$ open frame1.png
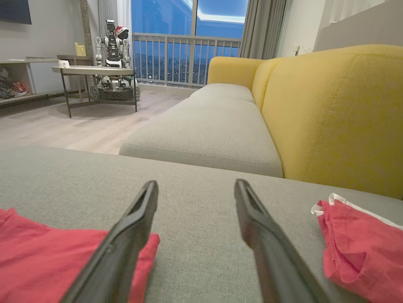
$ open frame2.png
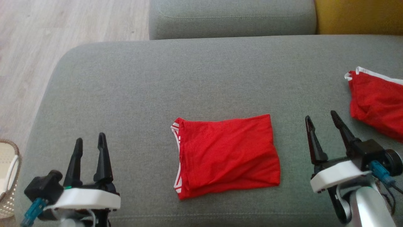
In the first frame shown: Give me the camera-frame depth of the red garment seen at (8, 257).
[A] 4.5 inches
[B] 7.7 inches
[B]
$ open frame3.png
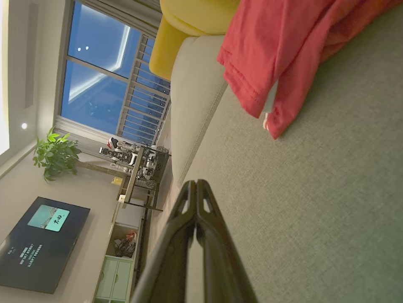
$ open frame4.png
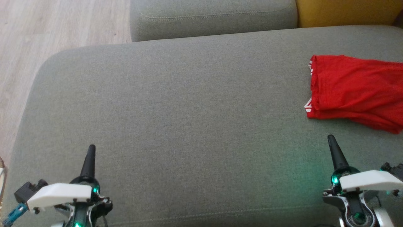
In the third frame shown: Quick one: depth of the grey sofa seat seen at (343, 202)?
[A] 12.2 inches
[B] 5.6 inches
[B]
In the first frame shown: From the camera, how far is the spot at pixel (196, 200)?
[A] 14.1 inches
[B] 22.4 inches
[A]
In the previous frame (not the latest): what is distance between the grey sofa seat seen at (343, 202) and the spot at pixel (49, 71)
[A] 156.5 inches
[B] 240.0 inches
[A]
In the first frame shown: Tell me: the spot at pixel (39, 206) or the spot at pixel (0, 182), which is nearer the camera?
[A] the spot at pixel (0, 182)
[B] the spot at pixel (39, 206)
[B]
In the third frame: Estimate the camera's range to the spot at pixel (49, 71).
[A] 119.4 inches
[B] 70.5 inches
[A]
